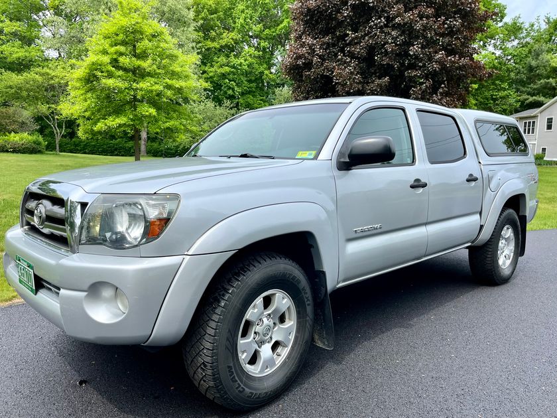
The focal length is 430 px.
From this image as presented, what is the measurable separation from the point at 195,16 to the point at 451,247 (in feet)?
119

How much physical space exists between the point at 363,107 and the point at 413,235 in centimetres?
111

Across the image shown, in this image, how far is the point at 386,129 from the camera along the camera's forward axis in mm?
3494

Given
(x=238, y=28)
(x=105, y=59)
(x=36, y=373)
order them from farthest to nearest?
(x=238, y=28) > (x=105, y=59) > (x=36, y=373)

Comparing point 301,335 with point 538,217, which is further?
point 538,217

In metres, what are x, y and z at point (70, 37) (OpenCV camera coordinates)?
(-13.44, -11.08, 27.48)

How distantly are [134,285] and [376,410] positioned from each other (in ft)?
5.10

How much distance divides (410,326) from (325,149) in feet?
5.98

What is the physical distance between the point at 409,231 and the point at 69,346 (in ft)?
9.22

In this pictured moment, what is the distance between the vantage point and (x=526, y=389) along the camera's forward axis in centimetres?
270

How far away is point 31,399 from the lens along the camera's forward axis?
254cm

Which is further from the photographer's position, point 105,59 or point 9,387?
point 105,59

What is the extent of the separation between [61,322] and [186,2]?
29.5 m

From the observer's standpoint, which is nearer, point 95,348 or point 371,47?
point 95,348

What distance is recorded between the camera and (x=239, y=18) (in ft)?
112

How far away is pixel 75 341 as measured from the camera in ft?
11.0

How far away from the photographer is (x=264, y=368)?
2510 millimetres

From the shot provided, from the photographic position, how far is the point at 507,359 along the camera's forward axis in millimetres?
3094

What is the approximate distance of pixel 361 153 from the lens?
2.79m

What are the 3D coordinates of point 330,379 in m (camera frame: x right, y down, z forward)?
(0.34, 1.13, 2.81)

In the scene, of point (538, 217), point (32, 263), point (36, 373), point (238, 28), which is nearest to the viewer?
point (32, 263)

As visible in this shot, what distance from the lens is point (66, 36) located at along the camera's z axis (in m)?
27.5

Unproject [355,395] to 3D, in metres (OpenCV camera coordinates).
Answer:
(0.47, 1.15, 2.61)
